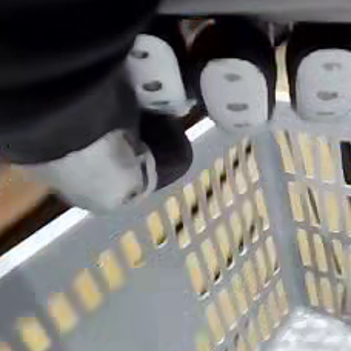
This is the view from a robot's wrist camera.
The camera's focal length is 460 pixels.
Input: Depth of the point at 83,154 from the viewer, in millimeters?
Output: 90
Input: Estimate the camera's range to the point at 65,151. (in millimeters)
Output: 86
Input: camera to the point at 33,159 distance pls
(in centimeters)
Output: 8.5
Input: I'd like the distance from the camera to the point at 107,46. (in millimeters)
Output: 66
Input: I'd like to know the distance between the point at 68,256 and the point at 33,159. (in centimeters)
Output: 13.3
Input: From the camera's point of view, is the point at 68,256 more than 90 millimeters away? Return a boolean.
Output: True
